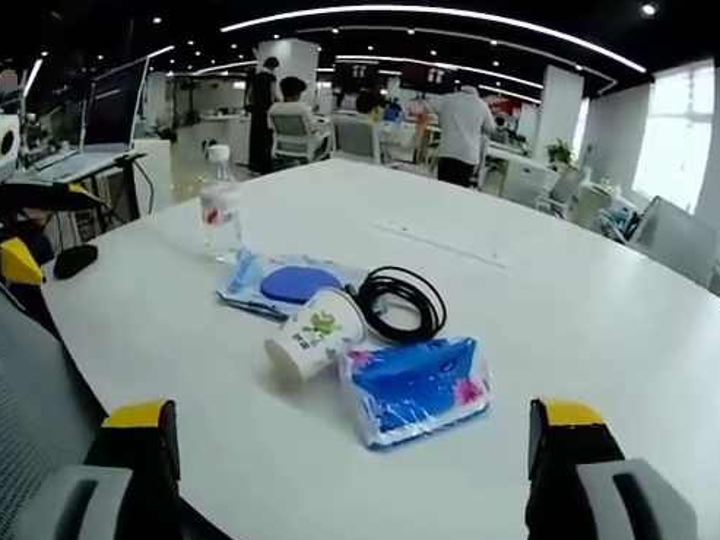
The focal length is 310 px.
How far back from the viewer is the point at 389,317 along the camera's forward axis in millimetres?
387

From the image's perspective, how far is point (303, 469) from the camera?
0.201 metres

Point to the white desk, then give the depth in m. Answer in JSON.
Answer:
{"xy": [608, 321], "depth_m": 0.423}

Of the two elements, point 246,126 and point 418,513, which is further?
point 246,126

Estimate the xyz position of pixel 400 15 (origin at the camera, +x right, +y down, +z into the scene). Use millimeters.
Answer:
(744, -4390, 3934)

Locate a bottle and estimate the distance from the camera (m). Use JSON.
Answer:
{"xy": [219, 207], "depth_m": 0.408}

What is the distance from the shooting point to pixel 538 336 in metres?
0.377

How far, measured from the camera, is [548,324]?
403mm

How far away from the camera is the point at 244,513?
0.519ft

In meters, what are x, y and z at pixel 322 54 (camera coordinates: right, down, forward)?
(-0.763, -4.538, 5.307)

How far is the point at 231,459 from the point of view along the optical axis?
0.644 feet

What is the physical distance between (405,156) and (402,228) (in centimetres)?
204.5

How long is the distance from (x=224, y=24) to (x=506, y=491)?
21.953ft

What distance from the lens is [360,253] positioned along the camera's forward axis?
1.740 ft

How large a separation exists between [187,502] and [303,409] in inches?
5.32

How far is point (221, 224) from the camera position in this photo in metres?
0.421

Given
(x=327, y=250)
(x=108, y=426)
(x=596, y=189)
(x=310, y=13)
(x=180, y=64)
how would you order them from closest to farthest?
(x=108, y=426)
(x=327, y=250)
(x=596, y=189)
(x=310, y=13)
(x=180, y=64)

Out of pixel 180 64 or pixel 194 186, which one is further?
pixel 180 64

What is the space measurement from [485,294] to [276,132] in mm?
3044
